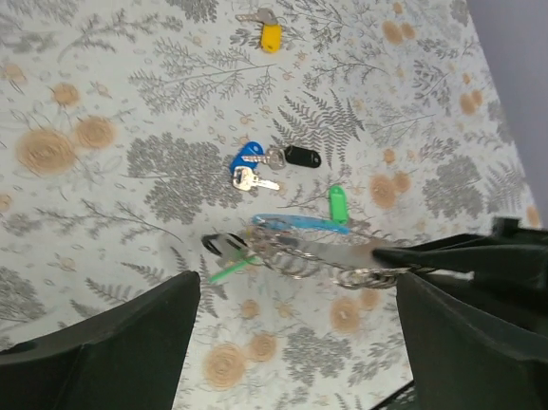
teleop check: sideways distance from claw to the green key at x=337, y=199, in centimetres?

right: 4.3

Is the gap between the fingertips and the yellow key at x=272, y=32 smaller than 50 cm? (yes/no)

yes

Need the left-right offset of the black key at x=295, y=156 wrt the fingertips. (in centimetres)

left: 0.6

sideways move needed to align with the blue key at x=253, y=147, in centimetres?

left: 5.1

How far is the black key at x=295, y=156 beyond where the jaws currently end, along the gripper axis, in centimetres? Leave out the unit.

25.4

